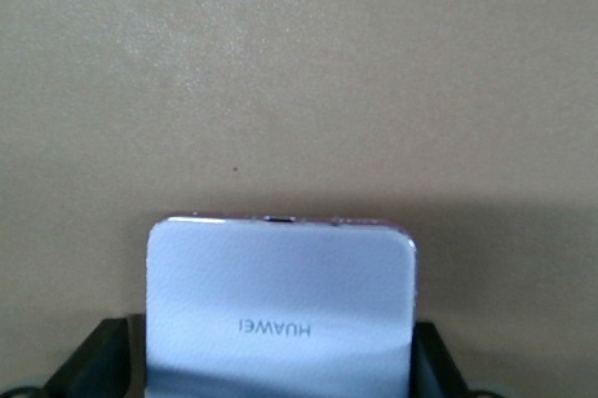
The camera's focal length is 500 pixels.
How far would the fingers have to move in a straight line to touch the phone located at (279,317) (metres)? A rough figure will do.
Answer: 0.03 metres
